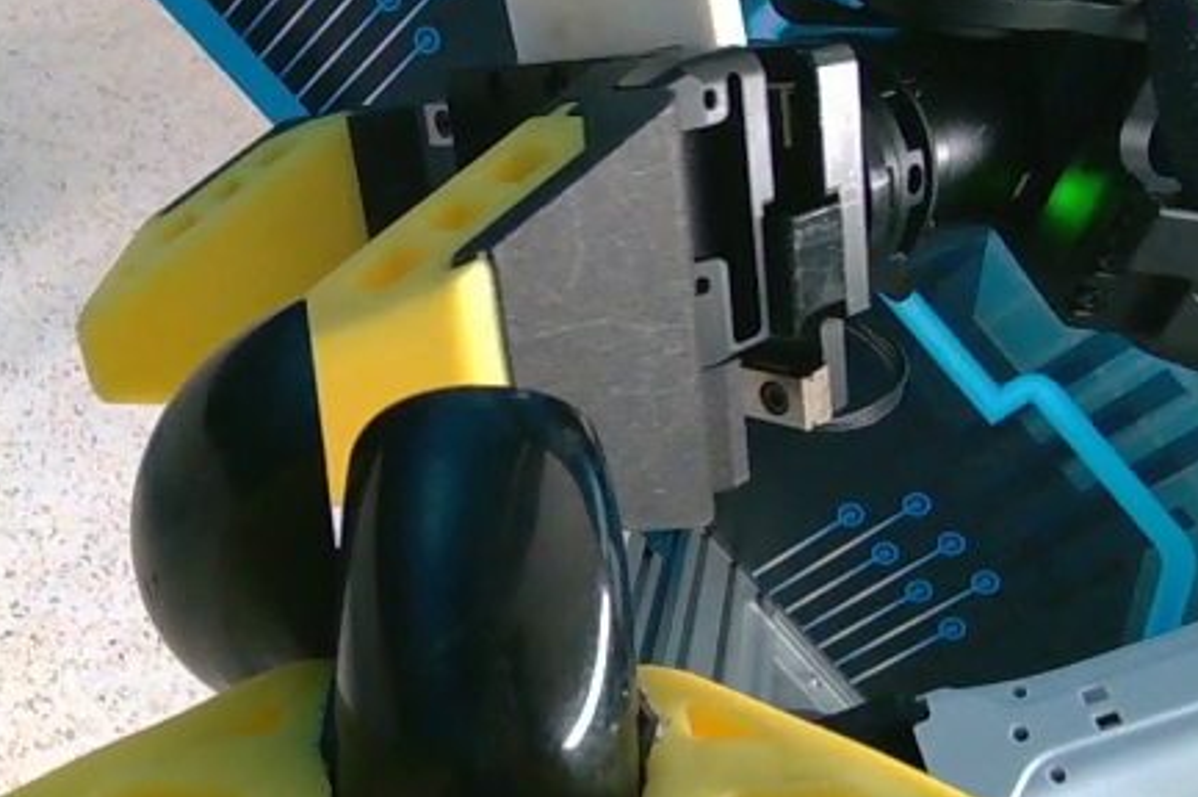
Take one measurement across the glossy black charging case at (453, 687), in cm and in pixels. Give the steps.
Physical span: about 2.0 cm
Edge pixels: (333, 687), (637, 687)
Span in the image = 637 - 333 = 304 px
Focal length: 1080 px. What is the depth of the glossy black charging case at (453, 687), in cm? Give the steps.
Distance from the camera = focal length * physical span / span in the image = 1080 * 2.0 / 304 = 7.1 cm
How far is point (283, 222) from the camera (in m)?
0.190
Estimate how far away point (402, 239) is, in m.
0.137
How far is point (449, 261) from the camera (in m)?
0.126
